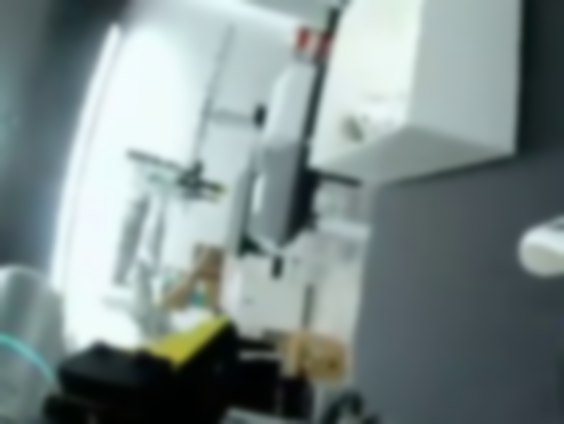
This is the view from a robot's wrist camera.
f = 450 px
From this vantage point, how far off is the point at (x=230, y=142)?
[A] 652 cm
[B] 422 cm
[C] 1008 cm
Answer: B
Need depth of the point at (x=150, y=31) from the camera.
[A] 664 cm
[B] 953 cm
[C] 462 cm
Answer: C
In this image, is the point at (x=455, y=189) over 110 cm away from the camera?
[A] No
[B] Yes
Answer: A
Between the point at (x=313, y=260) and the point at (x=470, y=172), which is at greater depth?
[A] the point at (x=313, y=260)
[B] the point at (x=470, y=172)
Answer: A
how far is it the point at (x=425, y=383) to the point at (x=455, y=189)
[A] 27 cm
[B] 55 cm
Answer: A
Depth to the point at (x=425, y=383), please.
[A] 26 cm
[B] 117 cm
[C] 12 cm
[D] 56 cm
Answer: D
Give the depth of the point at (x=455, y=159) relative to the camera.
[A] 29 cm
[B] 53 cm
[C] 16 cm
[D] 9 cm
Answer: B
